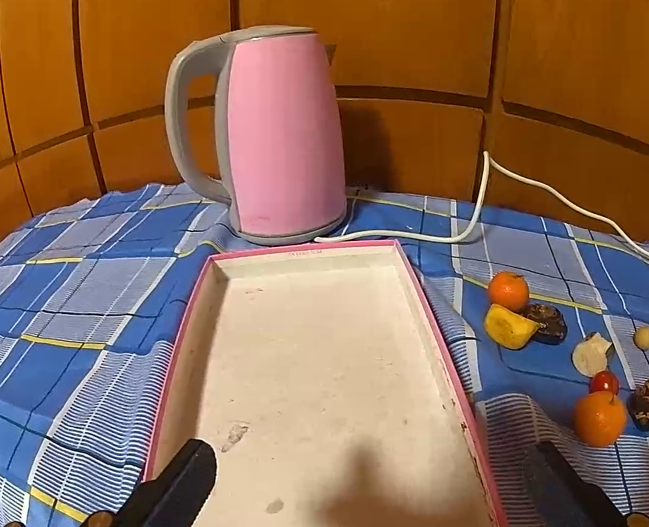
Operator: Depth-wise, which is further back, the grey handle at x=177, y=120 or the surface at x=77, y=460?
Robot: It's the grey handle at x=177, y=120.
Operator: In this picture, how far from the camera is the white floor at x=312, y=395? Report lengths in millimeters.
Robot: The depth is 238 millimeters.
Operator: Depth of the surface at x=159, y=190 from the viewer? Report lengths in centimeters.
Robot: Somewhere near 64.3 centimeters.
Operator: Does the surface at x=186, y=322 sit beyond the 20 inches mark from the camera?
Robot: no
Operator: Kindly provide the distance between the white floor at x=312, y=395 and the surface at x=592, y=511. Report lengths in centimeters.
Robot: Looks like 20.3 centimeters.
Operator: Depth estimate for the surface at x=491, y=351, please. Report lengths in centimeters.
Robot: 25.2 centimeters, roughly.
